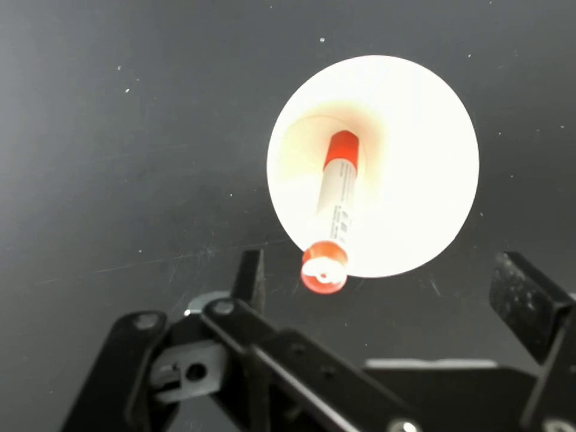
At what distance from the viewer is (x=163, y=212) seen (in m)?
0.27

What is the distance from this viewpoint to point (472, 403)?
0.277ft

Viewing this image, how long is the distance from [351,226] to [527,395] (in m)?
0.10

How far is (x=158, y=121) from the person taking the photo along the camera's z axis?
0.869 feet

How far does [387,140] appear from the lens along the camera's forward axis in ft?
0.69

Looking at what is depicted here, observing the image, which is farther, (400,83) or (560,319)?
(400,83)

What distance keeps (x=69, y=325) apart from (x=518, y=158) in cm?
31.7

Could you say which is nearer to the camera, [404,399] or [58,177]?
[404,399]

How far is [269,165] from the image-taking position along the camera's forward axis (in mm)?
178

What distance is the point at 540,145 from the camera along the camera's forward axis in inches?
12.11

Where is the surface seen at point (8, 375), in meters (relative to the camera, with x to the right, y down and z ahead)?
(-0.169, 0.097, 0.272)

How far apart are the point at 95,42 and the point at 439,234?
0.21m

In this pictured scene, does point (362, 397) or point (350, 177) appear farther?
point (350, 177)

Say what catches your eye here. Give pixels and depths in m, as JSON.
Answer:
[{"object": "cup", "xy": [423, 168], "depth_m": 0.200}, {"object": "marker", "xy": [338, 195], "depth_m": 0.184}]

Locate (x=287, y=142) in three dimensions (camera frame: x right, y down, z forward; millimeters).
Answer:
(0, -31, 183)

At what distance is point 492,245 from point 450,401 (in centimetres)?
25.6

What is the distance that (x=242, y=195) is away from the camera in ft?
0.92

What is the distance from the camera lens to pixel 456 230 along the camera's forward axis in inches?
7.35
